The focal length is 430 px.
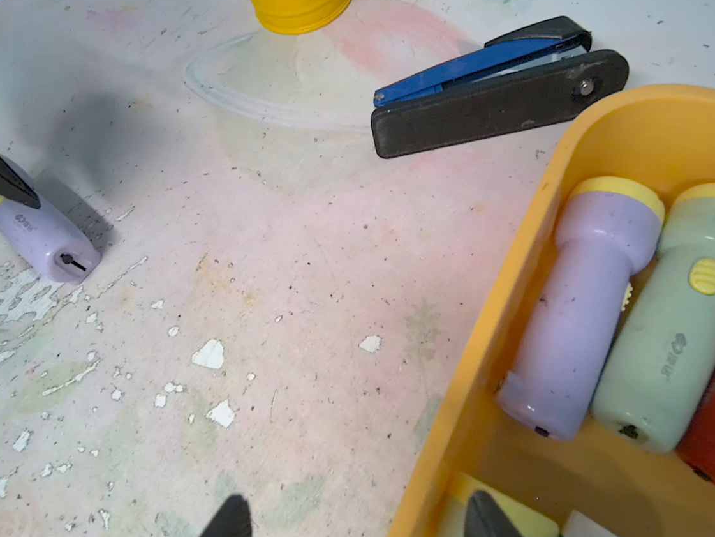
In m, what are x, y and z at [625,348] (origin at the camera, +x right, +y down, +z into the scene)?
(0.122, 0.034, 0.201)

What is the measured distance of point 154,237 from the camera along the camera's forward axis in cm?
31.1

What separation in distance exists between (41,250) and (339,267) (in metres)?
0.19

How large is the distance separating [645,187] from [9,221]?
1.225ft

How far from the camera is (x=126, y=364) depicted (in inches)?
10.78

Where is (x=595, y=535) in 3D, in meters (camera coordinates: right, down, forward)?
(0.091, 0.095, 0.169)

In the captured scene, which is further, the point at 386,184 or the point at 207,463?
the point at 386,184

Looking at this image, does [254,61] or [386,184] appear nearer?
[386,184]

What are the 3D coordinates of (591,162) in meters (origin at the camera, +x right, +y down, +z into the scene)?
(0.119, -0.050, 0.223)

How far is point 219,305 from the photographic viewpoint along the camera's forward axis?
28.2 cm

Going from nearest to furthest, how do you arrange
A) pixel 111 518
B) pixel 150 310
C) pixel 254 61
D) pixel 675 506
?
pixel 675 506
pixel 111 518
pixel 150 310
pixel 254 61

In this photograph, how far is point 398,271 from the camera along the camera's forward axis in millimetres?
274

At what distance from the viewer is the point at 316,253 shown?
0.943 ft

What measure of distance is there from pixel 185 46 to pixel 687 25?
0.41m

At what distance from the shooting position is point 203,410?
25.4cm

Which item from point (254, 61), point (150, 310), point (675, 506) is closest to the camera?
point (675, 506)

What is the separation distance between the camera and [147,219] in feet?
1.05

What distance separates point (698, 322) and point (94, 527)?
1.050ft

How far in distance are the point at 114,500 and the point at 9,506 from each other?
68 millimetres

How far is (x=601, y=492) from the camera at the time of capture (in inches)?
8.15

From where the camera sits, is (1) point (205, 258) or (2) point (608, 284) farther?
(1) point (205, 258)

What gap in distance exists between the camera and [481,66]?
29.3cm
